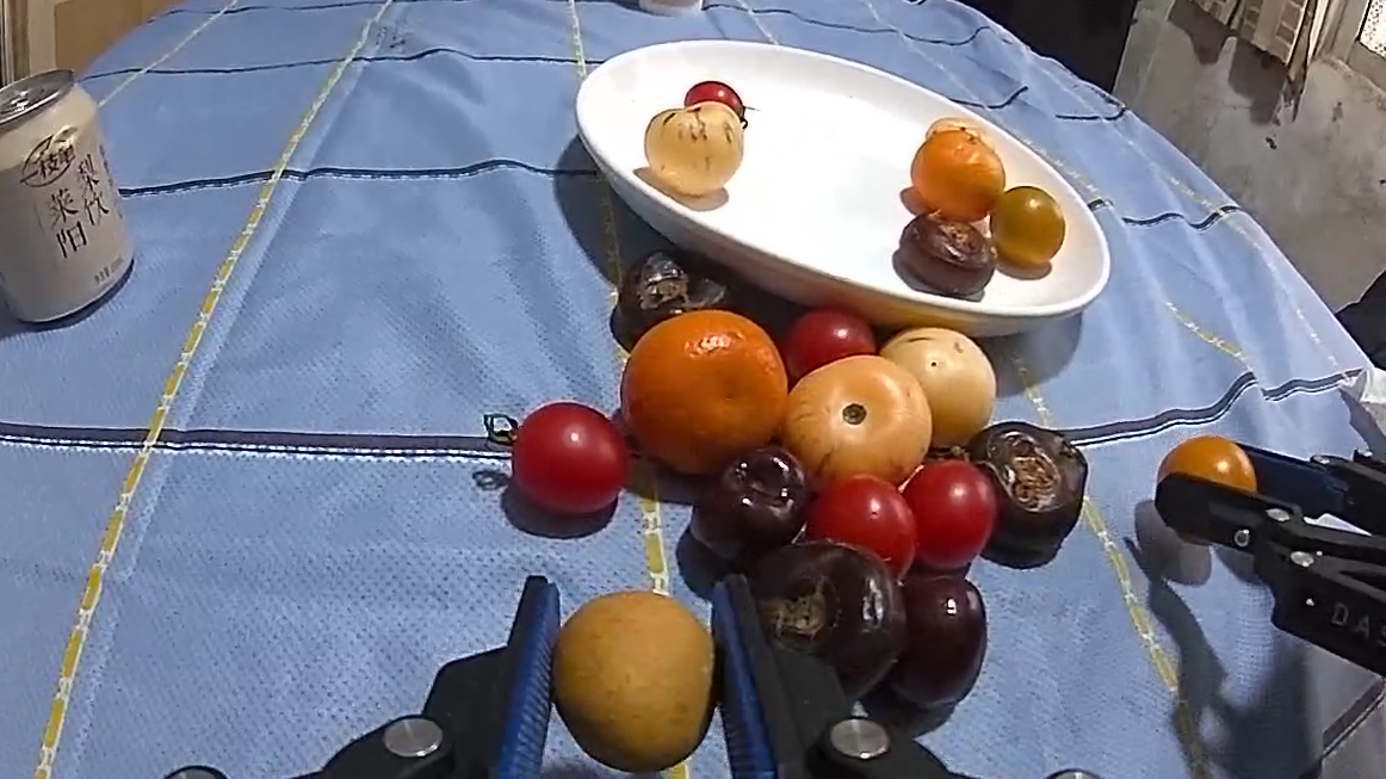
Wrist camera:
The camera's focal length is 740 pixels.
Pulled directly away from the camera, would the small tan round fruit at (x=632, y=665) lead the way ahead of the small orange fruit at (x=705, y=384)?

No

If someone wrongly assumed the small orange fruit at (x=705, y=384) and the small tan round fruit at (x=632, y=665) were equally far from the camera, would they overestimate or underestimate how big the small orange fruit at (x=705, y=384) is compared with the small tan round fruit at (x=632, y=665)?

Underestimate

